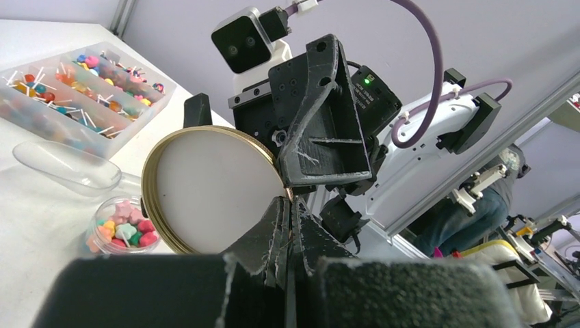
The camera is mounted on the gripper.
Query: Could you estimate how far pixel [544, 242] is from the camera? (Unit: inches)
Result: 70in
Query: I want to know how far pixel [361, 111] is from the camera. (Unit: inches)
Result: 11in
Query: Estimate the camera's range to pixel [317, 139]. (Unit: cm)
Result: 17cm
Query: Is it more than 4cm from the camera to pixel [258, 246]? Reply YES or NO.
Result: YES
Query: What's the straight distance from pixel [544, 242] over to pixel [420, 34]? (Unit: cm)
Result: 182cm
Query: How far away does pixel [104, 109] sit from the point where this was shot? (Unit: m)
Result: 0.50m
